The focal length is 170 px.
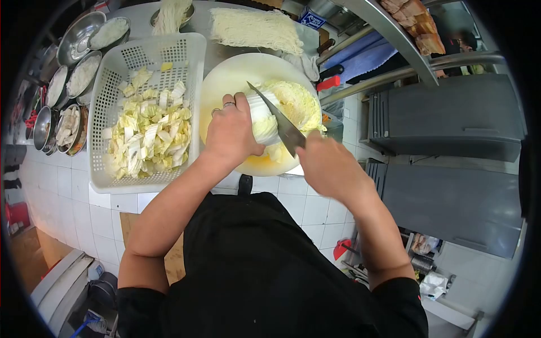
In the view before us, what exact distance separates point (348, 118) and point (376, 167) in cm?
60.1

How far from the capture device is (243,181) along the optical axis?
1.30 m

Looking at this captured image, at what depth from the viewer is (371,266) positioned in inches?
9.90

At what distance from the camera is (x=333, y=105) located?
3.077 feet

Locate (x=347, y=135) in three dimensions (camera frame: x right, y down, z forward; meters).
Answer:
(0.815, -0.438, 1.594)

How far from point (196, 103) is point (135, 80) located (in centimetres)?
28.4

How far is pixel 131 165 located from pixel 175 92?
9.79 inches

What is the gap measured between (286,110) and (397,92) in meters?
1.54

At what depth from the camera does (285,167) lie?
0.47 meters

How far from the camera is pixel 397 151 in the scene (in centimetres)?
152.6

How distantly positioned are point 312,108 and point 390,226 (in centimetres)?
32.2

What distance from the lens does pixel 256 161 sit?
0.45 metres

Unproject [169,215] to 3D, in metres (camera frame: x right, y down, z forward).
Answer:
(-0.148, 0.055, 0.227)

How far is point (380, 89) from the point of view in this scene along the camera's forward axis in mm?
1330

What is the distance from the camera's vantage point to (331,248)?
1674mm

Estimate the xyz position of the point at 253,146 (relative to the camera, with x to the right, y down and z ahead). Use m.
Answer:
(-0.026, -0.060, 0.319)

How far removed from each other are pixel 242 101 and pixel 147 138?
26.2 centimetres

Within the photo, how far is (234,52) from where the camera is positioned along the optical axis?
487mm
